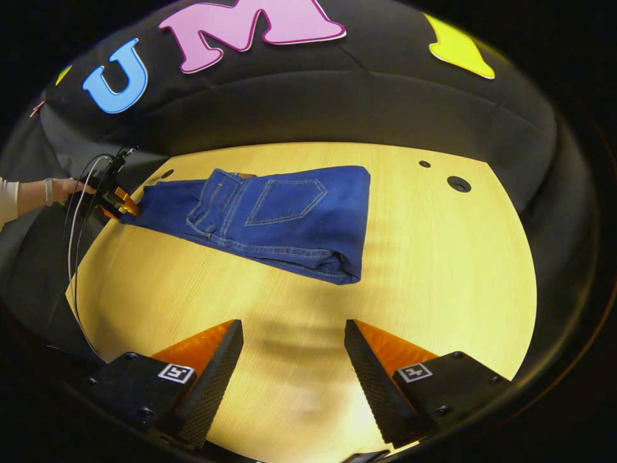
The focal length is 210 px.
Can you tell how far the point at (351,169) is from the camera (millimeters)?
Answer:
Roughly 356 mm.
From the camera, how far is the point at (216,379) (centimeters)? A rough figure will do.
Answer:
Roughly 7 cm.
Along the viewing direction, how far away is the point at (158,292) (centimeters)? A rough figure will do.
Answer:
Roughly 29 cm.
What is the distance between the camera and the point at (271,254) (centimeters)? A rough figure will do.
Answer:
Roughly 29 cm.
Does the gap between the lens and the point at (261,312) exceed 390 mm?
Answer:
Nope.
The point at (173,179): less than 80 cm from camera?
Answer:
Yep.
